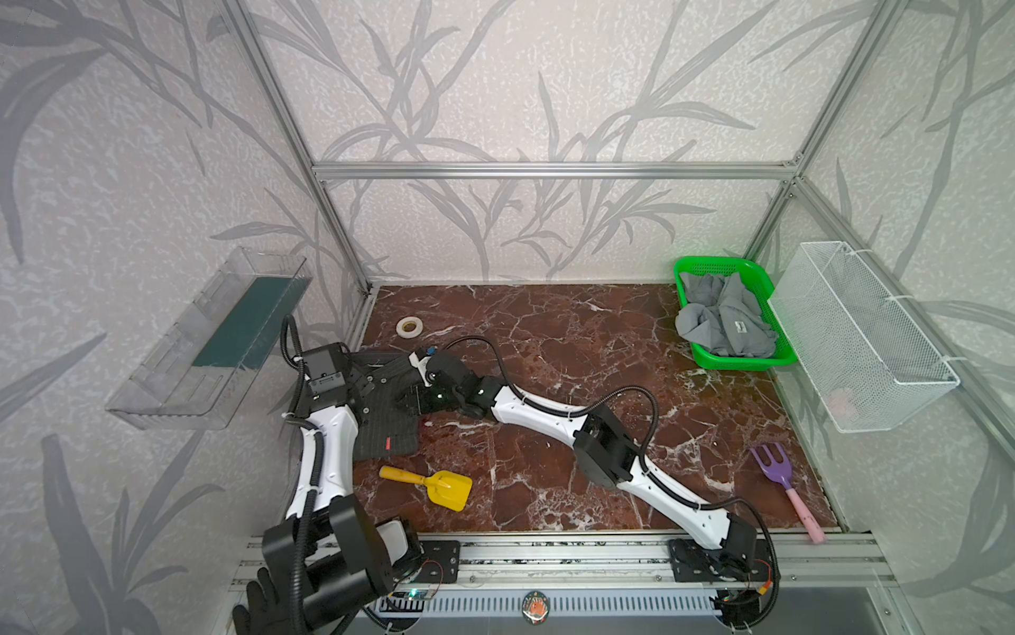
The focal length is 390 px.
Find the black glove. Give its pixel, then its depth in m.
(265, 603), 0.702 m
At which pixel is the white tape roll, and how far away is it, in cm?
(411, 327), 114.2 cm
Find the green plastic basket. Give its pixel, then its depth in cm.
(730, 321), 104.8 cm
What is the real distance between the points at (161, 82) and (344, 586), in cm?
77.5
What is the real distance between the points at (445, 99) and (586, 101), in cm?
31.5
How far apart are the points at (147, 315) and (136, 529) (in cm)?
31.1
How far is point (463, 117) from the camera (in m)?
0.895
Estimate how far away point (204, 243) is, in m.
0.685
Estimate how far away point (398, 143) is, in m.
0.937
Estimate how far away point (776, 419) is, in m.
0.954
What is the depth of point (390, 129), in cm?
91.1
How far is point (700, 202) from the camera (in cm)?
107.9
